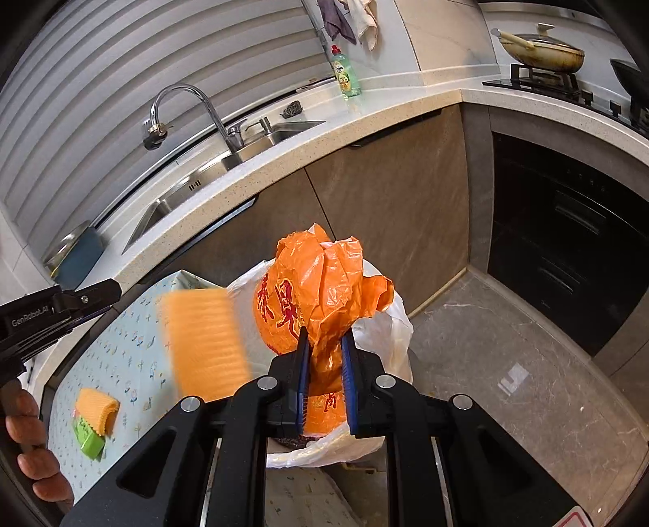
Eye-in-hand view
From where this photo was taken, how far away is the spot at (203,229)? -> 41.5 cm
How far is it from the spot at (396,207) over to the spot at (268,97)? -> 72.5 cm
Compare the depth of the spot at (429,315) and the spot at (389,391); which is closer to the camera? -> the spot at (389,391)
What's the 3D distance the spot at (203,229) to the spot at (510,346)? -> 102.2 cm
